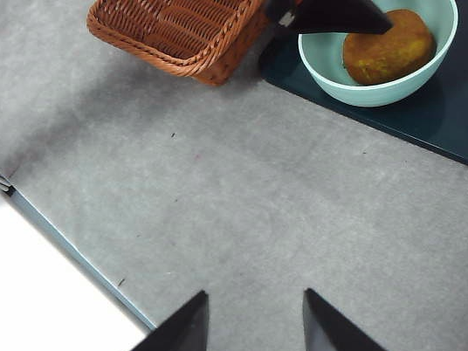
Q: Please say whether the basket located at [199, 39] lies to the right of the robot's hand.
A: Nope
Q: Is the bowl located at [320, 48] sitting left or right of the fingertips?
A: right
Q: How does the arm need to move the fingertips, in the gripper frame, to reach the round orange-brown fruit, in meters? Number only. Use signs: + is right and up and forward.
A: +0.098, +0.069, +0.236
Q: To line the tool tip up with the basket, do you move up or down in the image?
A: up
